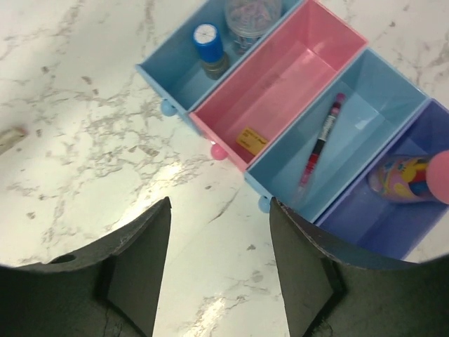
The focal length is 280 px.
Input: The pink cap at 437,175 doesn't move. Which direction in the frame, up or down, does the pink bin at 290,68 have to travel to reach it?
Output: down
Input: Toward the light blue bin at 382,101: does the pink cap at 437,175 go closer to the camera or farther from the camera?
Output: farther
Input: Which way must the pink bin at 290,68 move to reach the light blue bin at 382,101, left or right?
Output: right
